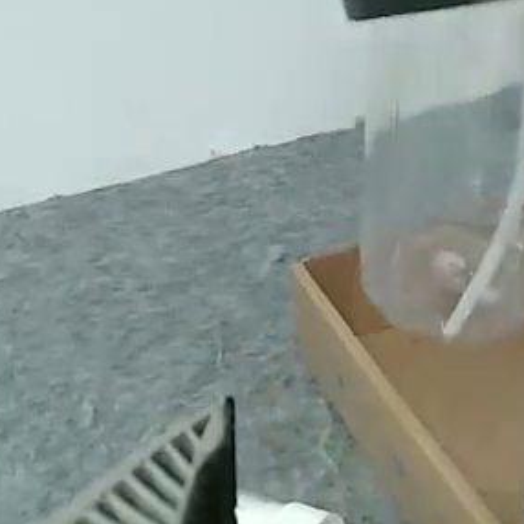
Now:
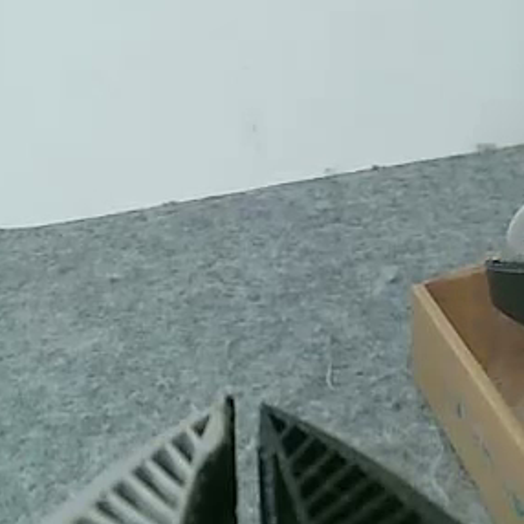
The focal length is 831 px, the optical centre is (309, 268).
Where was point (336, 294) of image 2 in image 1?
[224, 278]
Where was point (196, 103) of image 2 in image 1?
[72, 94]
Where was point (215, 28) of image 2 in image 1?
[84, 17]
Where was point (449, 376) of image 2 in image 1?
[332, 351]
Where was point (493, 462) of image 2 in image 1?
[375, 430]
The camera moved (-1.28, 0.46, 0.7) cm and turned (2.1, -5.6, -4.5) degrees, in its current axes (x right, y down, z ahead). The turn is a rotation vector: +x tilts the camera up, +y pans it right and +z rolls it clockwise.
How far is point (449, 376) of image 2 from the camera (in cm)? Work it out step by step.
Match in image 1: (332, 351)
Lens distortion: small
With the camera's turn undone = (332, 351) rotated by (-2.1, 5.6, 4.5) degrees = (406, 387)
Shift in x = 406 − 449 = -43 px
Pixels from centre = 406 − 309 = 97 px
Depth = (focal length × move right − pixels from centre × move ahead) / shift = (831 × (-1.28) − 97 × 0.7) / (-43) = (-1063.68 − 67.9) / (-43) = -1131.58 / (-43) = 26.3 cm
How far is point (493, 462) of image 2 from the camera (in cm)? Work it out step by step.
Match in image 1: (375, 430)
Lens distortion: small
With the camera's turn undone = (375, 430) rotated by (-2.1, 5.6, 4.5) degrees = (444, 472)
Shift in x = 444 − 493 = -49 px
Pixels from centre = 444 − 309 = 135 px
Depth = (focal length × move right − pixels from centre × move ahead) / shift = (831 × (-1.28) − 135 × 0.7) / (-49) = (-1063.68 − 94.5) / (-49) = -1158.18 / (-49) = 23.6 cm
